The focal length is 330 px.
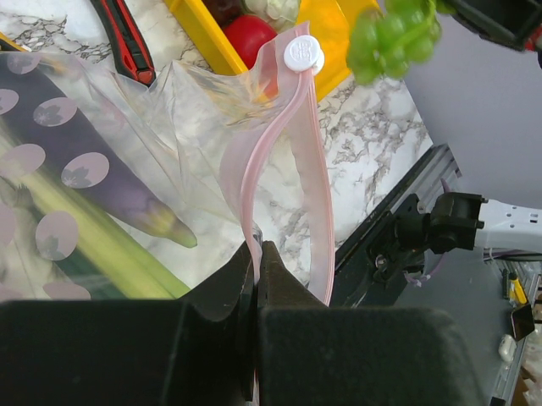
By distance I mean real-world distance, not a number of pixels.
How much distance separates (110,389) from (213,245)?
0.380 m

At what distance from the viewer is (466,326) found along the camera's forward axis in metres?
0.719

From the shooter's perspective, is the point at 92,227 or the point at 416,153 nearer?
the point at 92,227

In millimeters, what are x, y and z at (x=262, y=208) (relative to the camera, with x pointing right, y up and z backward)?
(-14, -2, -454)

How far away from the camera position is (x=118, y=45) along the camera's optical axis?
1.168 ft

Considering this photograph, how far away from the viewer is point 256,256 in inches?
4.58

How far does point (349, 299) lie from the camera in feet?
1.721

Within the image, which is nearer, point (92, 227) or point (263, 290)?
point (263, 290)

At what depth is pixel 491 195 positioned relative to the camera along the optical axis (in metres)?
0.787

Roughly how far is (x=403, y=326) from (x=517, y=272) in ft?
3.656

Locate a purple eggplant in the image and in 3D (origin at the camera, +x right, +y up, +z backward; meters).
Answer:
(109, 183), at (-0.122, 0.018, -0.246)

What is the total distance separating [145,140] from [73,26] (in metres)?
0.141

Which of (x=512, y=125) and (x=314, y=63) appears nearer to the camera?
(x=314, y=63)

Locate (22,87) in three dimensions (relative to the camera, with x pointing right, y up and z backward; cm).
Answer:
(-20.2, 9.6, -26.4)

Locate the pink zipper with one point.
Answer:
[252,172]

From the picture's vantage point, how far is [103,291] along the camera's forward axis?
0.227 metres

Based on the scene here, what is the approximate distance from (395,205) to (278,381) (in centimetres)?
65.1

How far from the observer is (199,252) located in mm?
390

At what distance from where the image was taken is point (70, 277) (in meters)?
0.232
